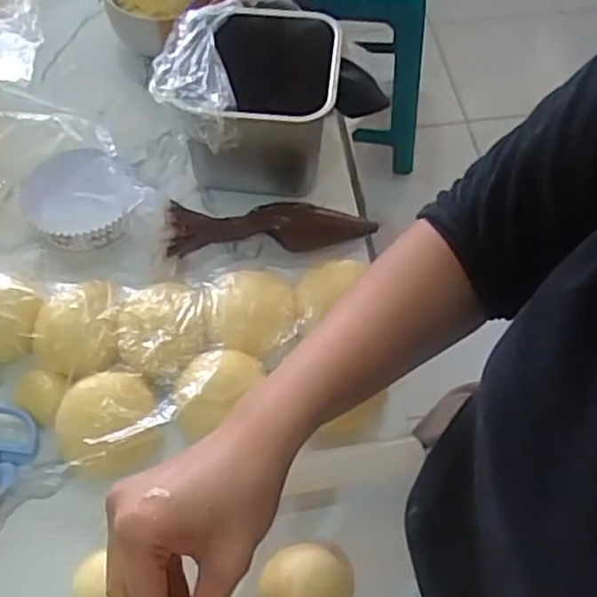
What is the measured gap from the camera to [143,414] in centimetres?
47.2

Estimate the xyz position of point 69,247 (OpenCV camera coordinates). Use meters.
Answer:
(-0.200, -0.044, 0.594)

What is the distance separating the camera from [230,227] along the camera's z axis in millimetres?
595

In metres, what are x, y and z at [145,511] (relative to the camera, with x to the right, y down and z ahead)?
(-0.068, 0.094, 0.303)

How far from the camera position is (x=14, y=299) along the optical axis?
518 mm

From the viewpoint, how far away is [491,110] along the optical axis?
1794 millimetres

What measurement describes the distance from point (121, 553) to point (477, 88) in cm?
171.2

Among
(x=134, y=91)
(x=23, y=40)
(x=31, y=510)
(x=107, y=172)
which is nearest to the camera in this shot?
(x=31, y=510)

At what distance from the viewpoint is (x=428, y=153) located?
5.779 ft

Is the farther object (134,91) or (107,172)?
(134,91)

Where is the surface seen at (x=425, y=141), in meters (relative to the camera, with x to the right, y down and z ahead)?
(0.316, -0.393, 1.760)

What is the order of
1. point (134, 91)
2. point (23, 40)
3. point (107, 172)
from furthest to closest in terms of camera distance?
point (134, 91) → point (23, 40) → point (107, 172)

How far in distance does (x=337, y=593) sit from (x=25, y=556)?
0.212 m

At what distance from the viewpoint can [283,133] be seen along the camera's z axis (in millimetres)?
588

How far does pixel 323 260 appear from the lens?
56.7 centimetres

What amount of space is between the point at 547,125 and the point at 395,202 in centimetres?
137.5

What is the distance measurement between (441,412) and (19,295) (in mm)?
328

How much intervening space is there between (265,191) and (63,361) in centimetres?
23.9

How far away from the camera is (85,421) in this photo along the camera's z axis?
18.56 inches

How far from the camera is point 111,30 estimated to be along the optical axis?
734mm

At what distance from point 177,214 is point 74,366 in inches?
5.95
